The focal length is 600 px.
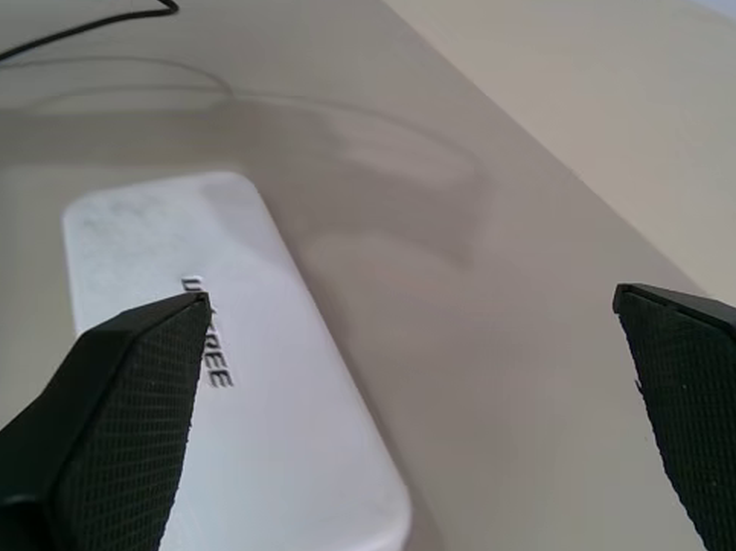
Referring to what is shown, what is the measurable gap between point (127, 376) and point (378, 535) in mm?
120

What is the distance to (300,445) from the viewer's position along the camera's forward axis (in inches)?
7.38

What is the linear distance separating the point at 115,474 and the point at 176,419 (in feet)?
0.063

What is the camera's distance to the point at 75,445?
60 mm

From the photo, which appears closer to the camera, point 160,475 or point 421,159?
point 160,475

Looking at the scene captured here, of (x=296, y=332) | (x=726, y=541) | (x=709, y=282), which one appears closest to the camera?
(x=726, y=541)

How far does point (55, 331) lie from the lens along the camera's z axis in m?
0.249

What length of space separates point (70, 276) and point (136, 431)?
19.2 cm

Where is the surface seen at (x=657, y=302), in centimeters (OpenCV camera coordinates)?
(4.4, 0.4, 9.1)

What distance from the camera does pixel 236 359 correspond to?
214 millimetres

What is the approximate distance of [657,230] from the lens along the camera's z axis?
0.356 m

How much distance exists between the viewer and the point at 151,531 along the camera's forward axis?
0.075m

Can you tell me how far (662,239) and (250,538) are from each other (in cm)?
28.9

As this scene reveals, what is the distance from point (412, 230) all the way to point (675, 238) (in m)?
0.160

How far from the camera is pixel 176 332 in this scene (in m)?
0.087

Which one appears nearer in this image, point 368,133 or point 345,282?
point 345,282

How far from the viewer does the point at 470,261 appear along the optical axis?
30.6 cm

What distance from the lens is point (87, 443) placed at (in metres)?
0.061

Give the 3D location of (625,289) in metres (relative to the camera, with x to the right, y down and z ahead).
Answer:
(0.044, 0.002, 0.102)

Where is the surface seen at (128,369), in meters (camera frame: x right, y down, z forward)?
(-0.028, 0.011, 0.070)

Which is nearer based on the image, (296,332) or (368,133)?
(296,332)

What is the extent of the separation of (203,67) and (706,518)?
427mm

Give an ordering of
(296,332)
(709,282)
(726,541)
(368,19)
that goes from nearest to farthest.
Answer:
(726,541)
(296,332)
(709,282)
(368,19)
